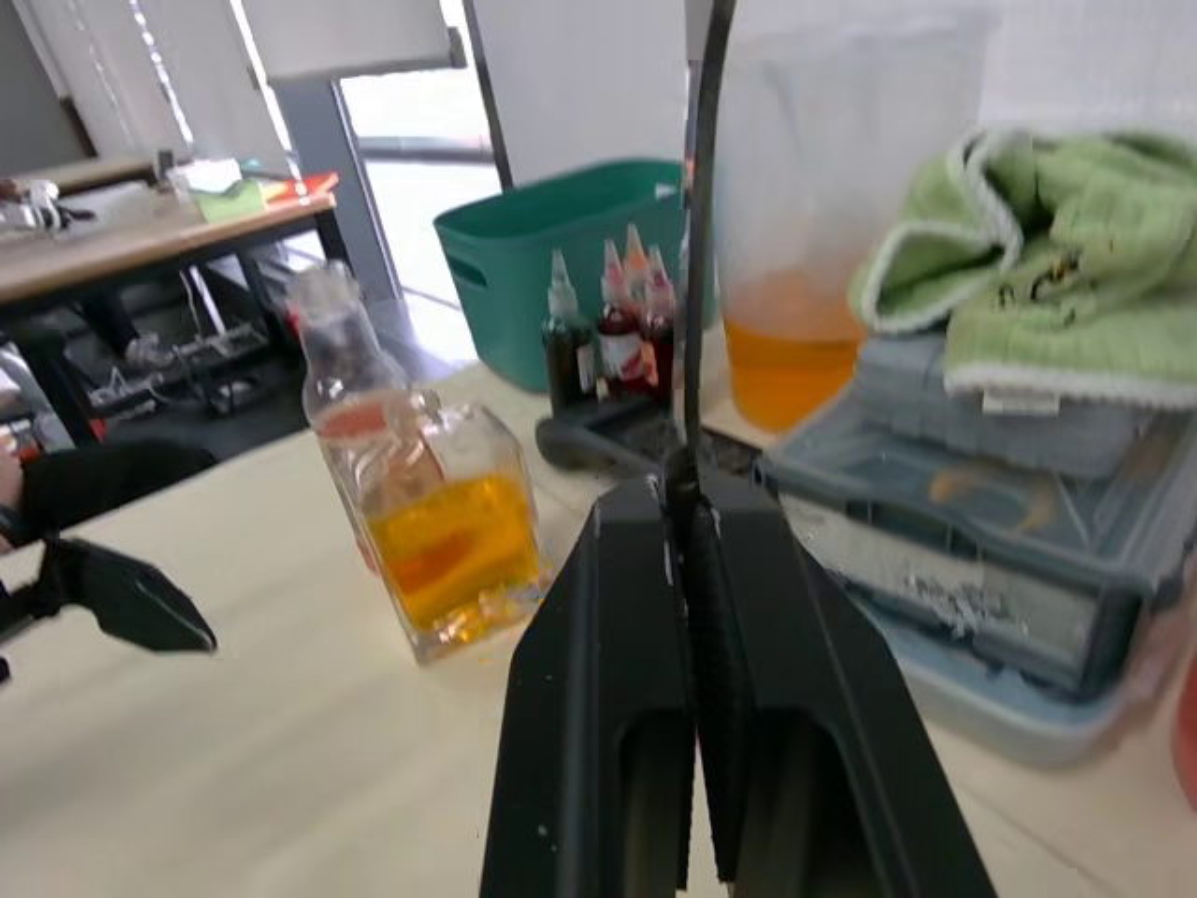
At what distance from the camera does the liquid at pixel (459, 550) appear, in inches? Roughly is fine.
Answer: 15 inches
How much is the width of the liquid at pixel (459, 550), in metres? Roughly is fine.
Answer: 0.08 metres
